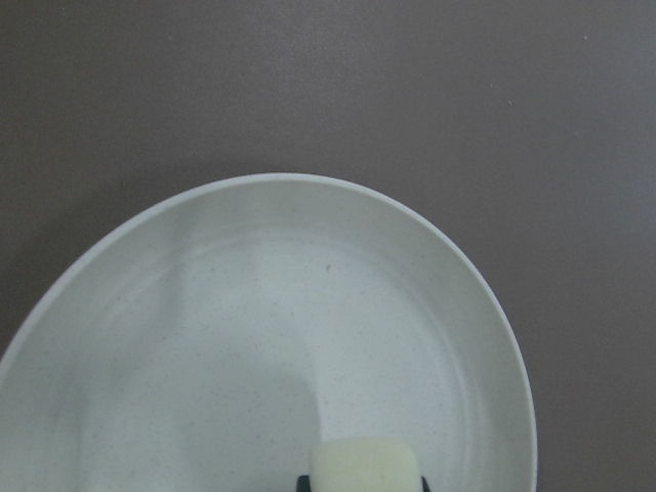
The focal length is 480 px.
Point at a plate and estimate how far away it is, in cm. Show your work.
Pixel: (268, 315)
Edges: (18, 333), (511, 333)
Size in the image = 511 − 18 = 493 px
Real size ≈ 18.1 cm
Distance from the camera = focal length × real size / size in the image = 480 × 18.1 / 493 = 17.6 cm
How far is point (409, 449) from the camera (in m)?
0.130
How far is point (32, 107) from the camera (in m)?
0.167
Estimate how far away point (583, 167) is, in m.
0.281
